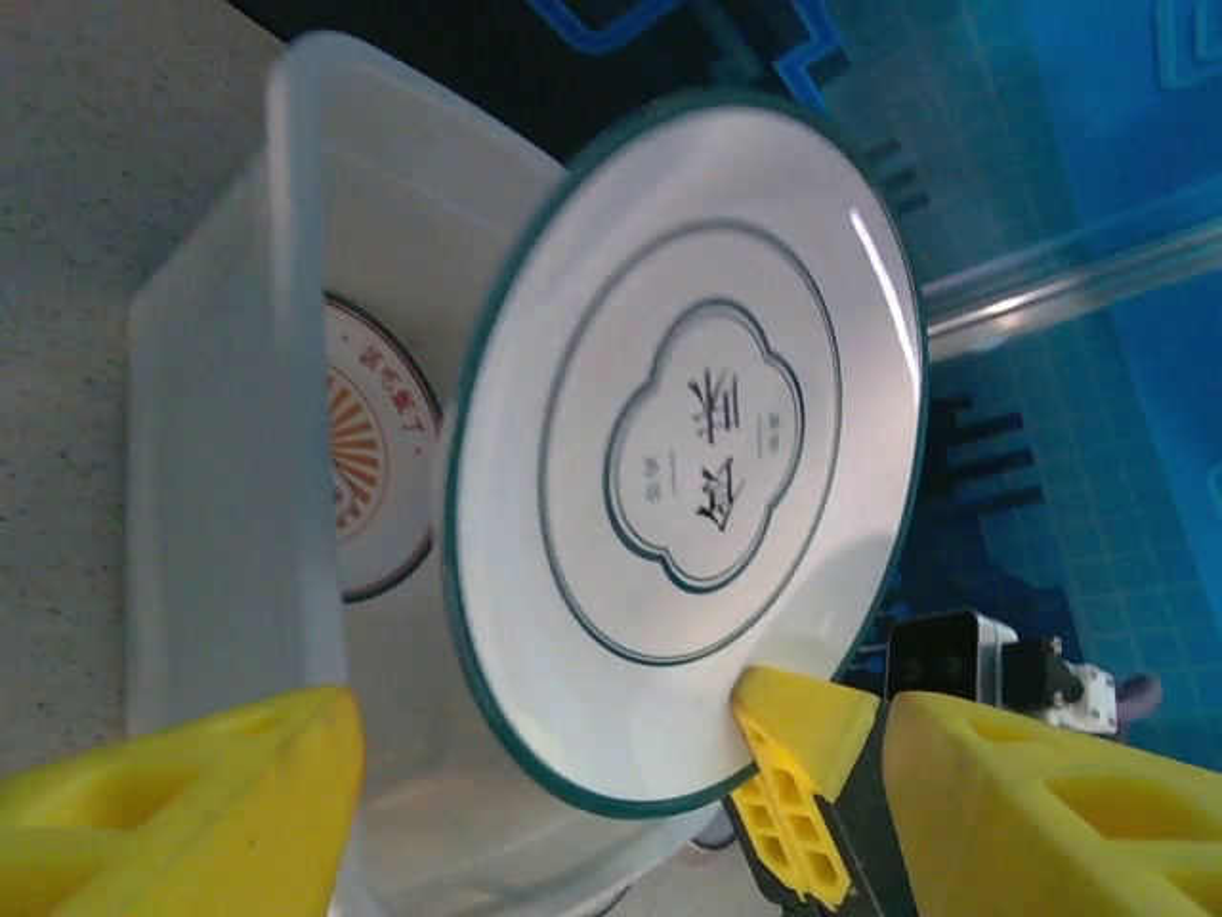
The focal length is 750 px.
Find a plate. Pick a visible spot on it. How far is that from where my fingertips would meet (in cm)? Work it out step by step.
Where the fingertips would meet: at (621, 730), depth ≈ 9.3 cm
Plate: at (690, 409), depth ≈ 18.9 cm
Forward = object depth - fingertip depth = 18.9 - 9.3 = 9.6 cm
Right of the fingertips ≈ 1.9 cm
Down from the fingertips ≈ -4.6 cm
Distance = √(forward² + right² + down²) = √(9.6² + 1.9² + (-4.6)²) = 10.8 cm
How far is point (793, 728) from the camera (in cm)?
20.8
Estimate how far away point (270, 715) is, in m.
0.081
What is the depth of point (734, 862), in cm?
66.5
